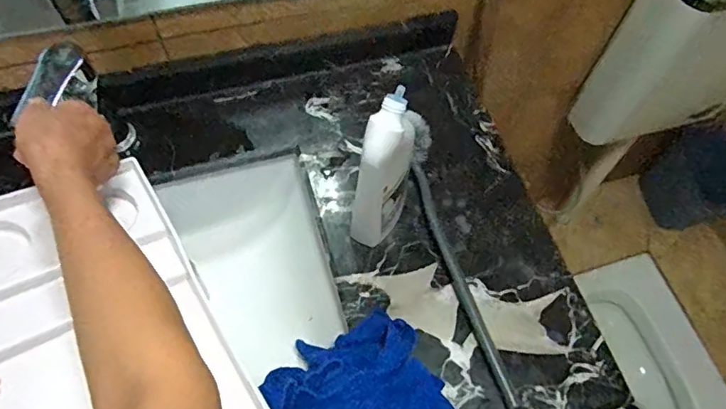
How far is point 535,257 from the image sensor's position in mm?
635

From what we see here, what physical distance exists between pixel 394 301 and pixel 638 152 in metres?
1.175

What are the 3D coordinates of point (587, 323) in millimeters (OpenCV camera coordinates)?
(255, 135, 600)

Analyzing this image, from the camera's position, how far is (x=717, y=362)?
1387 mm

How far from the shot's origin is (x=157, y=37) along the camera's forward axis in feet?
2.076

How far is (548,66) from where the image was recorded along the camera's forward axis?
2.987 feet

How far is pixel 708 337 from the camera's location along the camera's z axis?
1.412m

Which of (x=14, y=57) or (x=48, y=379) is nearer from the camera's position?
(x=48, y=379)

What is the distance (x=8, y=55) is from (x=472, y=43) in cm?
59.5

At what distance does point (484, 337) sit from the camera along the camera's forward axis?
0.592 m

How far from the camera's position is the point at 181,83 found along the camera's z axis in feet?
2.266

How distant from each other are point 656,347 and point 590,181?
52.0 centimetres

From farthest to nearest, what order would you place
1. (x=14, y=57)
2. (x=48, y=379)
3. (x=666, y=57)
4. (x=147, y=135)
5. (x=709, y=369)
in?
1. (x=709, y=369)
2. (x=666, y=57)
3. (x=147, y=135)
4. (x=14, y=57)
5. (x=48, y=379)

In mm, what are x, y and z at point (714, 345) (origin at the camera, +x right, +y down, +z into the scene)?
(940, 373, 1397)

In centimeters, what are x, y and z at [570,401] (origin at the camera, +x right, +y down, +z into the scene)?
(22.0, 20.7, 56.4)

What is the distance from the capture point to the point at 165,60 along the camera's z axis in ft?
2.172

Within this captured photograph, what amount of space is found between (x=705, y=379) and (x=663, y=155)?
0.594 metres

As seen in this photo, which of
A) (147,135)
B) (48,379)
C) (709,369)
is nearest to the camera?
(48,379)

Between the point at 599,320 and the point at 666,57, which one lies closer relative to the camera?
the point at 666,57

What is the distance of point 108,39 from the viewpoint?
23.83 inches

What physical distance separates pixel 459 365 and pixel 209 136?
0.427 meters

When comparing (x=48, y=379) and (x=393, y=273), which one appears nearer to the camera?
(x=48, y=379)

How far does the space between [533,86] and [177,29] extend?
62.6 cm
